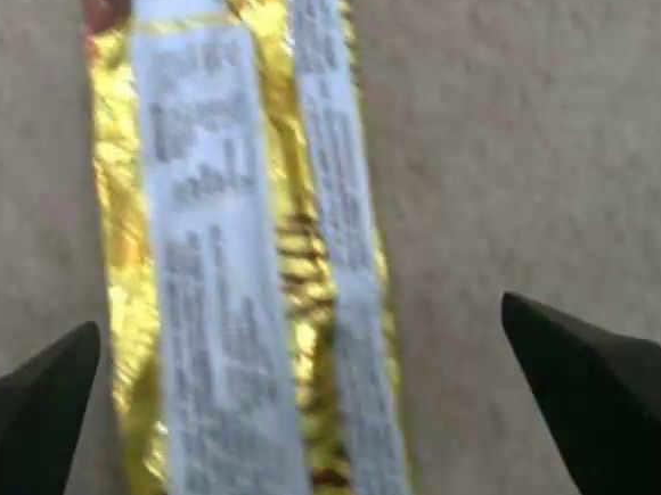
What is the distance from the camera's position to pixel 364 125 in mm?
158

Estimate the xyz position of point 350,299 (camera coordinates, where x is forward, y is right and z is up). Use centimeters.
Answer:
(14.7, 0.5, -1.0)

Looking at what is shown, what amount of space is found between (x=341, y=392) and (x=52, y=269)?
0.244 feet

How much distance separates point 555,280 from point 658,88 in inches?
2.31

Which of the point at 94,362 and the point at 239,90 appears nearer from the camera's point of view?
the point at 94,362

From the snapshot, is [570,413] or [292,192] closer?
[570,413]

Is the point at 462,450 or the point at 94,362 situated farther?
the point at 462,450

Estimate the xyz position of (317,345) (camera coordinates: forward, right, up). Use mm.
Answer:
(142, -4, -18)

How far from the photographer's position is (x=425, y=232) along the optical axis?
0.157 m

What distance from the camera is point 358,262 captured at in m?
0.150

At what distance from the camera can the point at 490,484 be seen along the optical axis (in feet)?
0.491

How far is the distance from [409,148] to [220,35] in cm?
5.6

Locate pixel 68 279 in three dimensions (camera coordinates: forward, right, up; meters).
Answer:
(0.131, -0.064, -0.006)

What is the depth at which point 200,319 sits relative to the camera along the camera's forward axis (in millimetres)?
135

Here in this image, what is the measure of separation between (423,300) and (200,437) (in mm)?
64

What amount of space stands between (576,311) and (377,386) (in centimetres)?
5.9

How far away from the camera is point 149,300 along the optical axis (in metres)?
0.132

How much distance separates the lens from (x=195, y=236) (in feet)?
0.452

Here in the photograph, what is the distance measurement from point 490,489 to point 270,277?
0.228 ft

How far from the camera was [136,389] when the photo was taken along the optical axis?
128 millimetres

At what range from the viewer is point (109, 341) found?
133 mm
